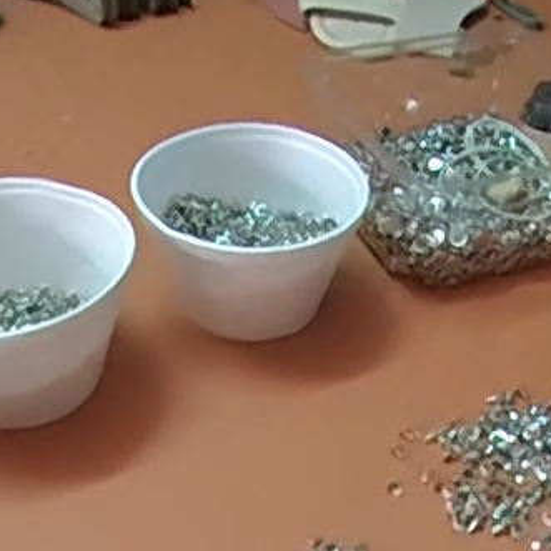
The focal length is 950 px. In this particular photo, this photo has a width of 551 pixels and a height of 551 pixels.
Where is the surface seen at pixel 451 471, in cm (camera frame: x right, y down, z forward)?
(8.8, 9.8, 47.8)

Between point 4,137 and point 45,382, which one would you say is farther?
point 4,137

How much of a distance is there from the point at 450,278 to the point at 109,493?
0.807 ft

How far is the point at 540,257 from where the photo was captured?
619 mm

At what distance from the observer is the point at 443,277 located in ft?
1.921

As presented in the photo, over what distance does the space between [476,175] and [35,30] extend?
17.40 inches

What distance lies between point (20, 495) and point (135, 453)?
0.059 meters

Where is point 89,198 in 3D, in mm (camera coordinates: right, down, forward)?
(-101, -42, 514)

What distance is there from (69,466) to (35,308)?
10.6 centimetres

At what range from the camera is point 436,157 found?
699 millimetres

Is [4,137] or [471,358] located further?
[4,137]

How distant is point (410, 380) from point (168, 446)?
0.141m

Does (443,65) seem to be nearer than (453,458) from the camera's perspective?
No

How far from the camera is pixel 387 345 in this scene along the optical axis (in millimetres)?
551

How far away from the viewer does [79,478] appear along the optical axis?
47.4cm

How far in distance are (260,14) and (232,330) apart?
20.16 inches

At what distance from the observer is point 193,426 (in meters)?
0.502

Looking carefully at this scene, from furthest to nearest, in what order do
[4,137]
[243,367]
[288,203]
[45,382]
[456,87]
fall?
1. [456,87]
2. [4,137]
3. [288,203]
4. [243,367]
5. [45,382]

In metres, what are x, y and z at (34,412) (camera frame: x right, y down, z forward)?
(-0.121, 0.068, 0.480)

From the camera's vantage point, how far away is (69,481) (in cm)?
47.2

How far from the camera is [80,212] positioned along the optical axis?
517mm

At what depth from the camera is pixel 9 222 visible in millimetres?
526

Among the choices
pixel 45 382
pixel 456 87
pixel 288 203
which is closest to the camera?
pixel 45 382
